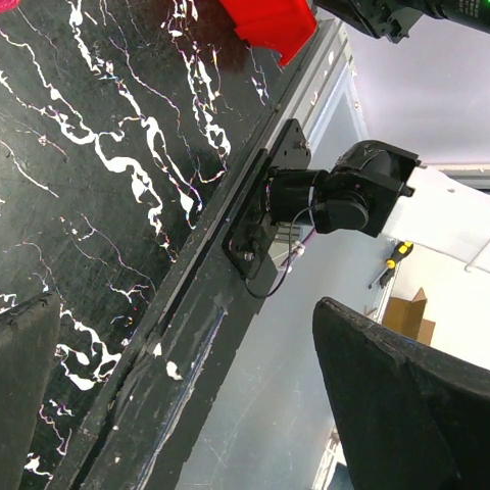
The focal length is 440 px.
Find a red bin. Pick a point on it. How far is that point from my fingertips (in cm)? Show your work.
Where the fingertips would meet: pixel (183, 301), depth ≈ 14.9 cm
Red bin: pixel (276, 22), depth ≈ 41.8 cm
Ahead = object depth − fingertip depth = 41.8 − 14.9 = 26.9 cm
Right of the fingertips ≈ 8.4 cm
Down from the fingertips ≈ -23.3 cm
Distance = √(ahead² + right² + down²) = √(26.9² + 8.4² + (-23.3)²) = 36.6 cm
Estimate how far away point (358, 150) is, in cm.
43.9
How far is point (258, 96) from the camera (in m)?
0.480
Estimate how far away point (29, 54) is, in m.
0.275
